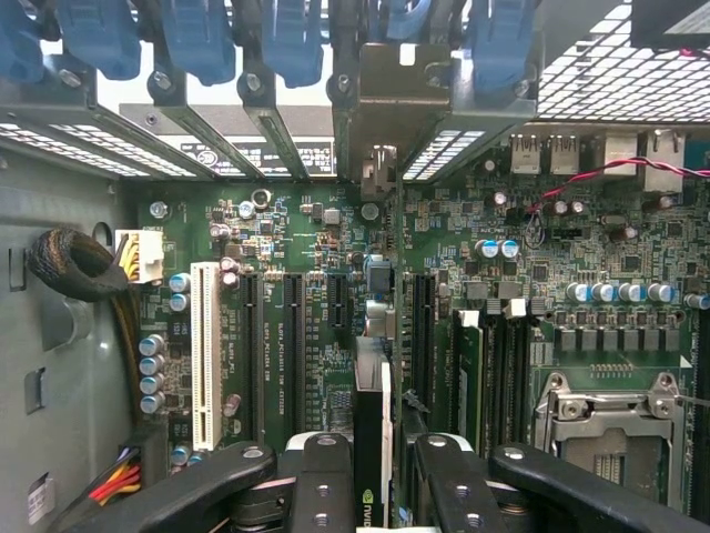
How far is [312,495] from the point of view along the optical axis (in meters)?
0.083

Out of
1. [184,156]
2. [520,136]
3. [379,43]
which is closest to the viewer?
[379,43]

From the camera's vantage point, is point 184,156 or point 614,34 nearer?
point 614,34

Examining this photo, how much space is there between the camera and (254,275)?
0.203 meters

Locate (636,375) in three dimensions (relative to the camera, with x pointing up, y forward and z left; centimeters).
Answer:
(-5.2, 21.6, -14.1)

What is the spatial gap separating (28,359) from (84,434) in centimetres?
4.9

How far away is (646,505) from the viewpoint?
0.081m

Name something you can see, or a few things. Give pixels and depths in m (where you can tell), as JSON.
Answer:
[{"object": "gpu", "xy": [372, 422]}, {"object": "green motherboard", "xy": [300, 222], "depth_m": 0.209}]

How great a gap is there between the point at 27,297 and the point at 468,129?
150mm

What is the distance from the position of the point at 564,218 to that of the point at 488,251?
0.139 feet

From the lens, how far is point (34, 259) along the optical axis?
14.3 centimetres

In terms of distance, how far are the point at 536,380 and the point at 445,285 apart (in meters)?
0.066

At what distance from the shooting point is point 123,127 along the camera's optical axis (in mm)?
116

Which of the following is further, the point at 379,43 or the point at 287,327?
the point at 287,327

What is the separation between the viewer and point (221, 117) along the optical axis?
11.2 cm

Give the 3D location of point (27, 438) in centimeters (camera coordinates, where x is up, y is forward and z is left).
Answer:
(-5.6, 14.6, 11.1)

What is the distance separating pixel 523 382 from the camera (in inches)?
8.32

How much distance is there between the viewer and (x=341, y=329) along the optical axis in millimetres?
210
